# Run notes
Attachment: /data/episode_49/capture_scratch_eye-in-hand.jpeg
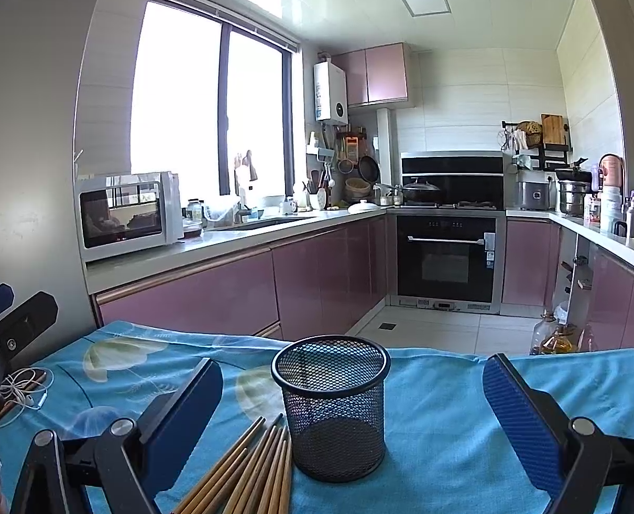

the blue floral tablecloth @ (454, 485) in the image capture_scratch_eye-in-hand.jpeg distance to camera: 0.19 m
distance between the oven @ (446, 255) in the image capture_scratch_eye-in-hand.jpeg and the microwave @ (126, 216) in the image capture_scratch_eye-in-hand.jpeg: 2.08 m
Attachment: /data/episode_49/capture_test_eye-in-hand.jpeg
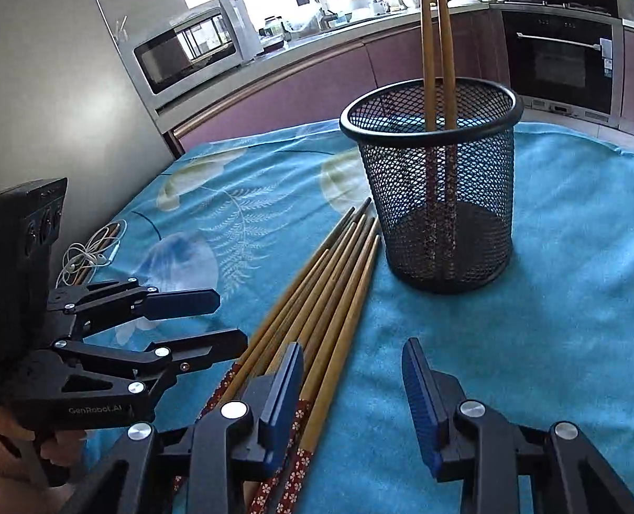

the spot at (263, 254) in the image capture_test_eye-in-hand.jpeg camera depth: 0.26 m
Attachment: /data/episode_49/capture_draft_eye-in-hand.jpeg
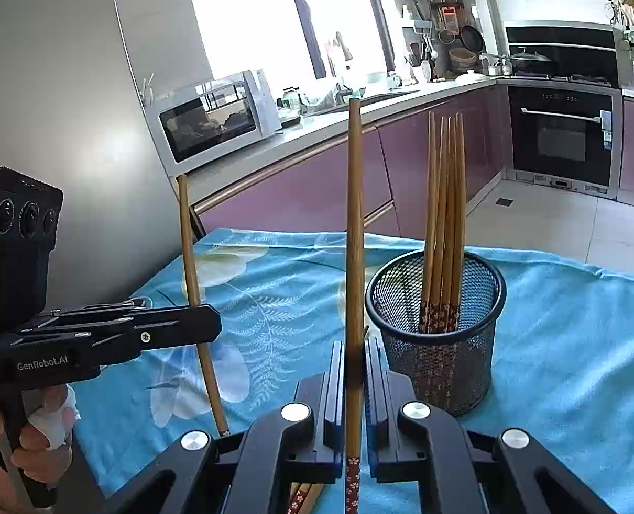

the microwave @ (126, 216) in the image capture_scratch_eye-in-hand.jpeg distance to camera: 0.89 m
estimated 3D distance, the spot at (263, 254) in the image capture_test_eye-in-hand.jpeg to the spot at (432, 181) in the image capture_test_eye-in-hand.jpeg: 0.16 m
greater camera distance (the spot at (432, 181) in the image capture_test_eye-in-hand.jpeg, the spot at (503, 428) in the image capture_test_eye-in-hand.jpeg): the spot at (432, 181) in the image capture_test_eye-in-hand.jpeg
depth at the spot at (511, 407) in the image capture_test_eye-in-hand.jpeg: 0.11 m
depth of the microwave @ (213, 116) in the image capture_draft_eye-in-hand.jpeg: 0.89 m
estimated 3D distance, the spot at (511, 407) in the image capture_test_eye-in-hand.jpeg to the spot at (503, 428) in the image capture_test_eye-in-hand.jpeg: 0.07 m
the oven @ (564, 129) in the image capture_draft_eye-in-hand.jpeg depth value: 1.54 m
